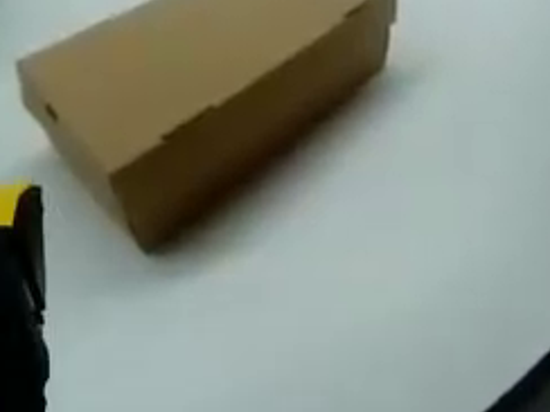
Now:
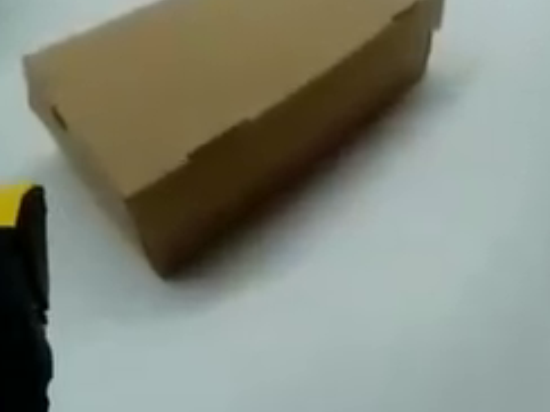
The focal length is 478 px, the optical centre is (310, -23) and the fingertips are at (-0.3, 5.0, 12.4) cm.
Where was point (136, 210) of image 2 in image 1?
[120, 191]
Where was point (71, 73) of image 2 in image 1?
[60, 72]
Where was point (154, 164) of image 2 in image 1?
[134, 144]
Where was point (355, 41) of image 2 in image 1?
[310, 36]
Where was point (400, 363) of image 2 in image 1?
[367, 326]
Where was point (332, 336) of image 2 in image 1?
[302, 302]
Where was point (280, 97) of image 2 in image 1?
[241, 87]
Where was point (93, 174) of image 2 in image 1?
[84, 164]
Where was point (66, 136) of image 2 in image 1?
[57, 127]
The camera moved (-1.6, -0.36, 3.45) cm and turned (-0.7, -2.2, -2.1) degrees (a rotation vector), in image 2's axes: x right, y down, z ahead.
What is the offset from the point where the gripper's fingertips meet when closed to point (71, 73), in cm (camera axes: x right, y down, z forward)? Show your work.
Match in image 1: (60, 72)
Lens distortion: too large to triangulate
Estimated depth ≈ 27.5 cm
Right of the camera ≈ -15.4 cm
Down from the camera ≈ 6.1 cm
From the fingertips = (right, down, depth) - fingertips = (-15.4, 6.1, 27.5) - (-0.3, 5.0, 12.4) = (-15.1, 1.1, 15.1) cm
Between the fingers? no
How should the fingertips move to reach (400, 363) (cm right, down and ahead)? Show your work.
Match in image 1: (367, 326)
Lens distortion: too large to triangulate
Estimated depth ≈ 19.1 cm
Right of the camera ≈ 4.8 cm
Down from the camera ≈ 20.8 cm
From the fingertips = (right, down, depth) - fingertips = (4.8, 20.8, 19.1) - (-0.3, 5.0, 12.4) = (5.1, 15.8, 6.7) cm
Between the fingers? no
